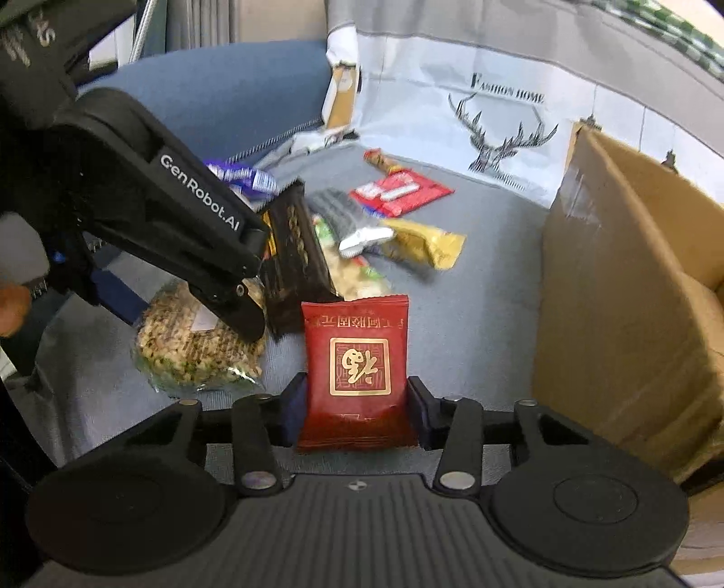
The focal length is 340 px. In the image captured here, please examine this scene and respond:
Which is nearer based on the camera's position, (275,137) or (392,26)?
(275,137)

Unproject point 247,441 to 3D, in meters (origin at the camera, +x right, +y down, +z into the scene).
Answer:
(-0.025, 0.032, 0.070)

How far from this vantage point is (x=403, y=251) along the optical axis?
0.841 feet

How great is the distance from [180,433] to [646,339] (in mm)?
144

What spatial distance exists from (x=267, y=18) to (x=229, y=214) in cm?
97.0

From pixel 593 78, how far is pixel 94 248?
2.311ft

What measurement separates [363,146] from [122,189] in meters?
0.45

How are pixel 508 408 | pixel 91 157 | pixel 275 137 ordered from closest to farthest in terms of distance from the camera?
pixel 91 157
pixel 508 408
pixel 275 137

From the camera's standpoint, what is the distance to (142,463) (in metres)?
0.05

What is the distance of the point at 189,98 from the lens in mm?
248

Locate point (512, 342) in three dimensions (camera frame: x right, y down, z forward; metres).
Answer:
(0.111, 0.028, 0.226)

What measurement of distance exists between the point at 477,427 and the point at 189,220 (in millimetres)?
104

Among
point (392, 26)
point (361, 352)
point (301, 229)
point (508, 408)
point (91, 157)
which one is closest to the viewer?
point (91, 157)

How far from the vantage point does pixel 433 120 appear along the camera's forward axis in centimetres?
49.9

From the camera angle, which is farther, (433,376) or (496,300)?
(496,300)

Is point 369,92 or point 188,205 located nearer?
point 188,205

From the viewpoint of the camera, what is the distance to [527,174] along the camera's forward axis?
1.488ft

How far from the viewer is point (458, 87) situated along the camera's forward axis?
473 millimetres

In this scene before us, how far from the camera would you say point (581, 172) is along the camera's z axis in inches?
8.90

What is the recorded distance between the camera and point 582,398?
0.12 m

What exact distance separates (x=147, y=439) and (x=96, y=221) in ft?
0.28

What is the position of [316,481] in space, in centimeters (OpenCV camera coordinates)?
(-0.8, 3.4, 5.7)

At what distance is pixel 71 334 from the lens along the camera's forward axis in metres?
0.18
